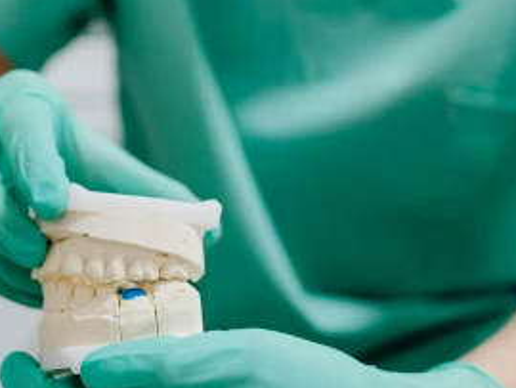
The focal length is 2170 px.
**Question:** depth of the dental plaster model near (119,274)
**Answer:** 83.9 centimeters

**Question:** Guess how far pixel (205,71) is from the lens.
**Answer:** 115.1 centimeters

**Question:** Camera-wise, pixel (12,205) or pixel (446,287), which is closer?
**Answer:** pixel (12,205)

